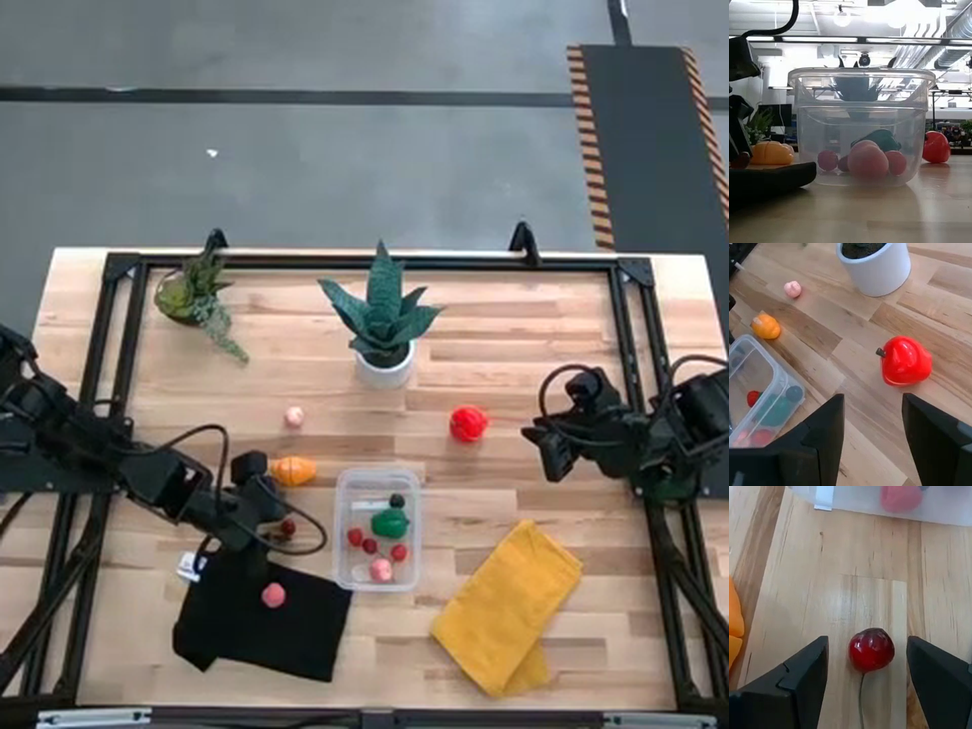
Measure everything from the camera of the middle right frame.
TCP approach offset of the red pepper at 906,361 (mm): 128
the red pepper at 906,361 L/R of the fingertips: right
